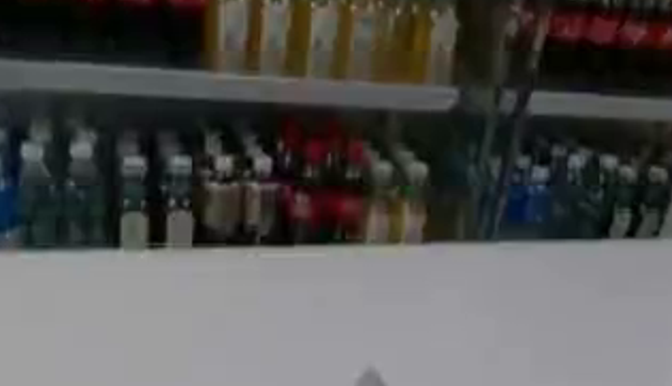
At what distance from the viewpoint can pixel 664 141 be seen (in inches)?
62.98

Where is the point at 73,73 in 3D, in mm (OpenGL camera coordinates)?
(-374, 168, -1022)

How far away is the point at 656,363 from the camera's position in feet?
1.174

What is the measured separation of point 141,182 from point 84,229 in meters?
0.120

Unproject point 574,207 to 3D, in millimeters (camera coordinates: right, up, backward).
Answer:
(482, -33, -1432)

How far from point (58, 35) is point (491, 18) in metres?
0.675

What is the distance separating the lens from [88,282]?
35.7 centimetres

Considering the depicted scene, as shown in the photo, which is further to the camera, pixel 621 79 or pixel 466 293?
pixel 621 79

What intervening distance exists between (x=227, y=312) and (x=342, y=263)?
91 millimetres

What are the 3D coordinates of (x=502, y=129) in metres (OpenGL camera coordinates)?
(0.283, 0.106, -1.225)

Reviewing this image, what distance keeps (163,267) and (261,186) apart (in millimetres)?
810

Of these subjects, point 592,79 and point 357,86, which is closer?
point 357,86

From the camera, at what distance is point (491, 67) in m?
1.189

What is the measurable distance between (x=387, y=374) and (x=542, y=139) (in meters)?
1.288

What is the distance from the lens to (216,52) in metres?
1.116

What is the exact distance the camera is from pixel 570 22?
4.291 ft

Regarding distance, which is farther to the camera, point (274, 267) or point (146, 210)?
point (146, 210)

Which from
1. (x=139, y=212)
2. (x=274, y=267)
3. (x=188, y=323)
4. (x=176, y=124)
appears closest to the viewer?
(x=188, y=323)

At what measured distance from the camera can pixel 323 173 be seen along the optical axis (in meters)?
1.233

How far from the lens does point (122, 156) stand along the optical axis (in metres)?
1.141

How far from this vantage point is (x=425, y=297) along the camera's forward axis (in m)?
0.391

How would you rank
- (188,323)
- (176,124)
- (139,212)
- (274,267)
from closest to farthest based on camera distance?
(188,323), (274,267), (139,212), (176,124)

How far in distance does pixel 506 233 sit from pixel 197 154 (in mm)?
615
